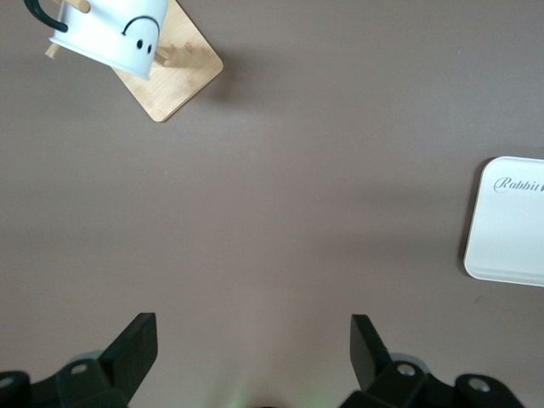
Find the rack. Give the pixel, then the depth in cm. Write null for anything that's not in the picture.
(189,70), 57 centimeters

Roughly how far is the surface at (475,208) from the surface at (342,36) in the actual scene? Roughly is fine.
38 centimeters

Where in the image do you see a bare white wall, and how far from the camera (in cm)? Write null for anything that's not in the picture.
null

